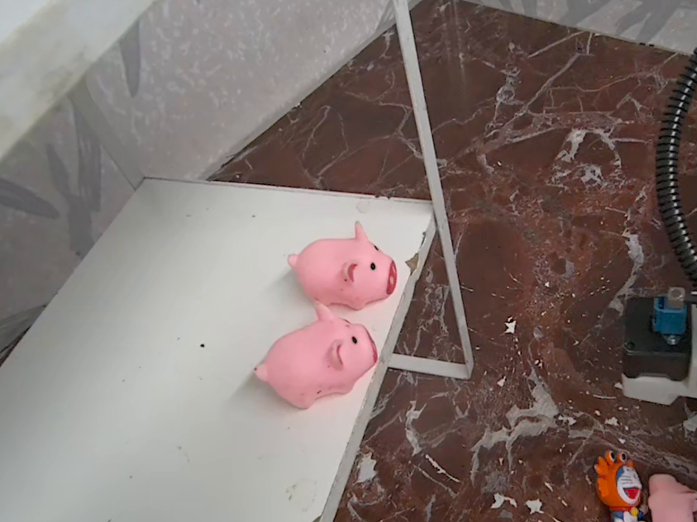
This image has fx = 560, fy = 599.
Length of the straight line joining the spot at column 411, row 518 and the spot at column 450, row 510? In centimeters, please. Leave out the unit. 2.7
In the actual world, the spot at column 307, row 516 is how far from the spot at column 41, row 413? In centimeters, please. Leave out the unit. 15.0
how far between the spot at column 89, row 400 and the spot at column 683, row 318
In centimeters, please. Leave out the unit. 28.1
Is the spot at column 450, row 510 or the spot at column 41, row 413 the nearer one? spot at column 41, row 413
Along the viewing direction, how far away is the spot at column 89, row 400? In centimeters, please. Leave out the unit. 29.3
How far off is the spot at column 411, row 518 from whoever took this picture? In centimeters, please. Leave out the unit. 36.6
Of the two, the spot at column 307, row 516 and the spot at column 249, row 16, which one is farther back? spot at column 249, row 16
